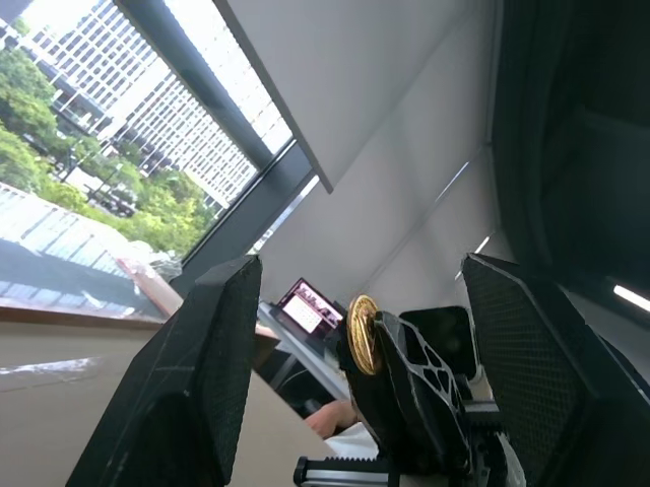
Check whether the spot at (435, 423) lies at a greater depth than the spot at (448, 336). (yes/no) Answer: no
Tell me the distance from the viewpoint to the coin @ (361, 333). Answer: about 4.5 inches
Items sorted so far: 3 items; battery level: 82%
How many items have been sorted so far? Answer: 3 items
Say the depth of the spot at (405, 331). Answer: about 5.0 inches
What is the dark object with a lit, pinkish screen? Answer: It looks like an open laptop.
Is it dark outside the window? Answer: No, it is daylight outside.
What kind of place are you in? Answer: I am indoors, in what looks like an office with large windows.
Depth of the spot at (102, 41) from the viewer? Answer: about 56.8 inches
